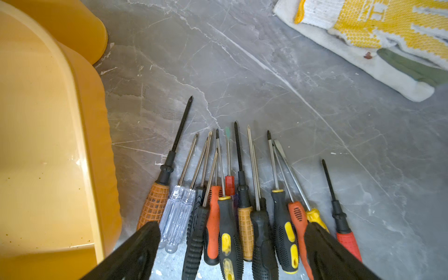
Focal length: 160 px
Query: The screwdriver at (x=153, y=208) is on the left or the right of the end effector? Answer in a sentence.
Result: In the photo, the screwdriver at (x=153, y=208) is found to the left of the gripper.
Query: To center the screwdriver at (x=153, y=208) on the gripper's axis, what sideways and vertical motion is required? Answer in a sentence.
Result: The sideways and vertical offset from the gripper's axis to the screwdriver at (x=153, y=208) is 9.4 cm left and 7.0 cm down.
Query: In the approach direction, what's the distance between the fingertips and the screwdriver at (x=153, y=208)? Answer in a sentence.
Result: The along-axis distance from the fingertips to the screwdriver at (x=153, y=208) works out to 7.7 cm.
